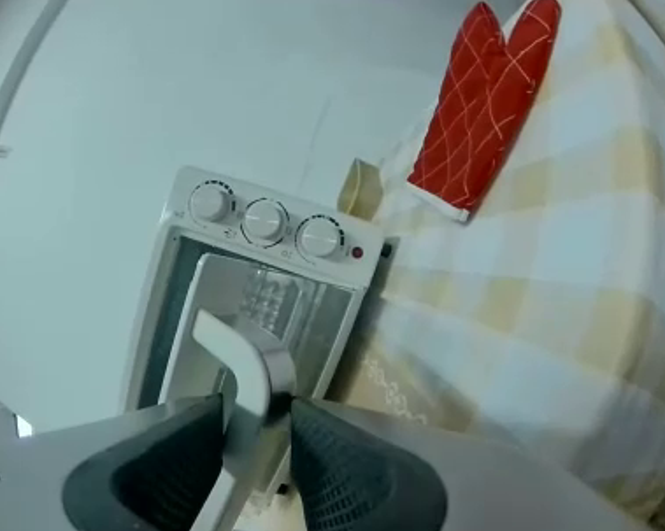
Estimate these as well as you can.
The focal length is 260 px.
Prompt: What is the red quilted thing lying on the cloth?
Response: It is an oven mitt.

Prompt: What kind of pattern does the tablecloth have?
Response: It has a checked pattern of pale yellow and white.

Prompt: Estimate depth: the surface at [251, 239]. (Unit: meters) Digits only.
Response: 0.275

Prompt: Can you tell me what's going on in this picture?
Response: A gripper is at the handle of a small white toaster oven, next to a table with a checked cloth and a red oven mitt on it.

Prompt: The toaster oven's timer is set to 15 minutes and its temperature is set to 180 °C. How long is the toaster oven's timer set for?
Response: The timer is set for 15 minutes.

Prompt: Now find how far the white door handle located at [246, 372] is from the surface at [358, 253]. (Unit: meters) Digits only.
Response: 0.218

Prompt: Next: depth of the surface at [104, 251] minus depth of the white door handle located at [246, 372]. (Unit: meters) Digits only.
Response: 0.469

